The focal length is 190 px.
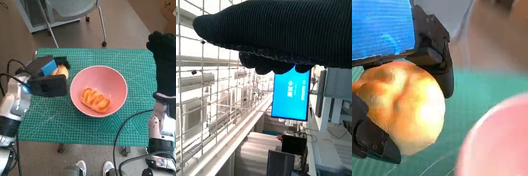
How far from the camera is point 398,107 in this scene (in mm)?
105

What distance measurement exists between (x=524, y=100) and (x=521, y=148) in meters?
0.052

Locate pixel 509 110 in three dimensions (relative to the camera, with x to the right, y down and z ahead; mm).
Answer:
(61, 20, 175)

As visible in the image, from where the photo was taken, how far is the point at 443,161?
22.9 centimetres

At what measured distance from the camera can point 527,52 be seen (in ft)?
5.452

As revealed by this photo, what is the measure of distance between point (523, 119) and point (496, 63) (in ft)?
4.591

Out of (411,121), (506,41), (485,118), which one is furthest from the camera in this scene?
(506,41)

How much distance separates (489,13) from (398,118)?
7.851 ft

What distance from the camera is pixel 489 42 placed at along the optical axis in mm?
1778

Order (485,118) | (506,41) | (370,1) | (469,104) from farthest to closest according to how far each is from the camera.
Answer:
(506,41)
(469,104)
(485,118)
(370,1)

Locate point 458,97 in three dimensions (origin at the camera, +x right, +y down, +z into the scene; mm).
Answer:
(30, 16, 320)

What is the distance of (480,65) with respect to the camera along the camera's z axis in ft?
4.863

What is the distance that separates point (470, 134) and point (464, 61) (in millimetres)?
1399

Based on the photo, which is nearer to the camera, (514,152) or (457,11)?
(514,152)

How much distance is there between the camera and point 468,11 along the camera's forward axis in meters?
0.865

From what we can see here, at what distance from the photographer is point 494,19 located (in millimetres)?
2156

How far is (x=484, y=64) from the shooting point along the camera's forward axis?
149.8 centimetres

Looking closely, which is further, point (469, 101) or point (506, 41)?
point (506, 41)

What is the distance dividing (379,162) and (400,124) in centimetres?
14.2

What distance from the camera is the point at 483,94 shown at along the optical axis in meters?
0.331

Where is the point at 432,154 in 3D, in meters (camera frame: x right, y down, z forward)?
(-0.010, 0.083, 0.234)

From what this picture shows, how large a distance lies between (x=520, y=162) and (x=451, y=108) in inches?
4.93
